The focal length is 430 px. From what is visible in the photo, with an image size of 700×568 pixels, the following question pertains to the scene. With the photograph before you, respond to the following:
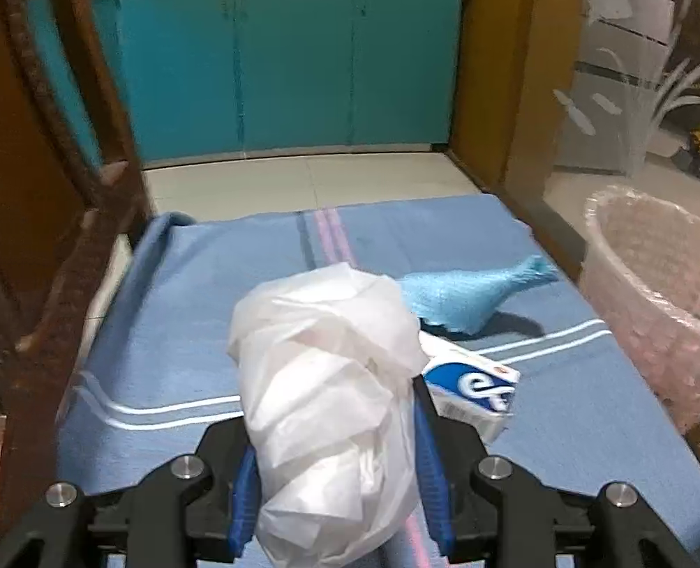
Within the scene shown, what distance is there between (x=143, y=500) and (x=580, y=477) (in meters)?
0.25

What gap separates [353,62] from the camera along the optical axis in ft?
4.69

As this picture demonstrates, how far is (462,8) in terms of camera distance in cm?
137.7

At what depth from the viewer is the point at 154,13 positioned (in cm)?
115.3

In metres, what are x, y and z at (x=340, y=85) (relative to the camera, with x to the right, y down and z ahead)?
(-0.033, -0.740, 1.478)

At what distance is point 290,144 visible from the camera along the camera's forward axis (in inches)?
62.61

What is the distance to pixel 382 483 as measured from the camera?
3.73 inches

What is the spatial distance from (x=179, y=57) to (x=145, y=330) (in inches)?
53.35

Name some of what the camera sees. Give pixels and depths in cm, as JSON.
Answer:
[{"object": "pale pink basket", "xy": [698, 334], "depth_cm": 24.6}, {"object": "light blue wad", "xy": [461, 292], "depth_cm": 30.6}, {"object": "crumpled white plastic bag", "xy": [329, 410], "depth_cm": 9.6}, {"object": "blue striped cloth", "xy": [160, 363], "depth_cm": 28.7}]

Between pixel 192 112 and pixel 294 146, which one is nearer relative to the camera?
pixel 192 112

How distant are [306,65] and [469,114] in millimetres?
644

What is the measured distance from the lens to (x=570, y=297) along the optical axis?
1.155 ft

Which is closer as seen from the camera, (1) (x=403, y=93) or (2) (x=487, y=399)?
(2) (x=487, y=399)

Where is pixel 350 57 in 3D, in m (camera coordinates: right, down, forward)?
(0.006, -0.829, 1.416)

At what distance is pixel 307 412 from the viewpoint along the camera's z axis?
0.10 meters

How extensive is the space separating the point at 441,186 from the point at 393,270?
1.21m

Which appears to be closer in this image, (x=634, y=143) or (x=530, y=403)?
(x=530, y=403)

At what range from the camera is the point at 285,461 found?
8.8 cm
